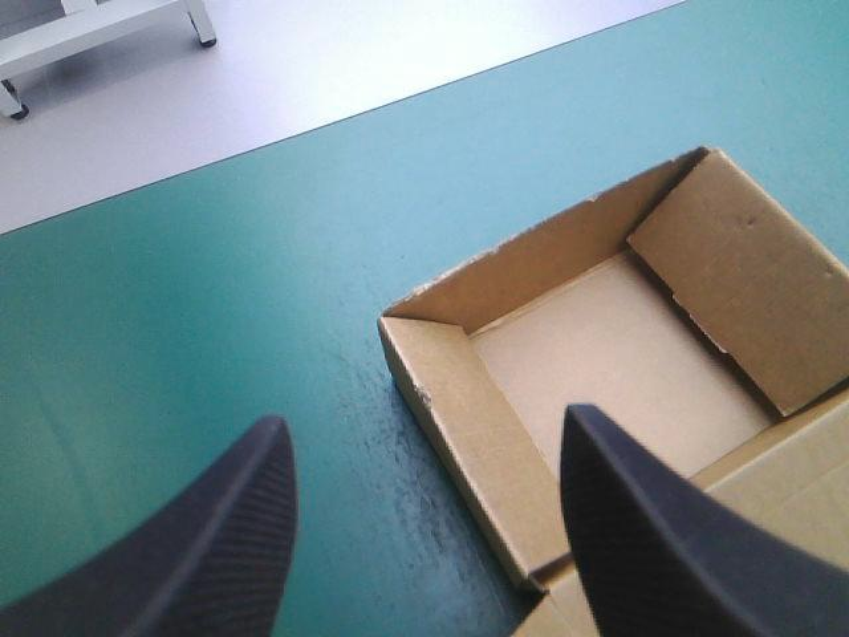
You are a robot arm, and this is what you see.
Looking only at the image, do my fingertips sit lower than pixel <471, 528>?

no

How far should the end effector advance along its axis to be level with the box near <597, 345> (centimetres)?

37.5

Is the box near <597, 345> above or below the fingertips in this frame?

above

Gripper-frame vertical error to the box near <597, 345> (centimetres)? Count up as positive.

-16.1

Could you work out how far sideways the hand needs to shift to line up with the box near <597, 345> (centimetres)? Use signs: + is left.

-14.5

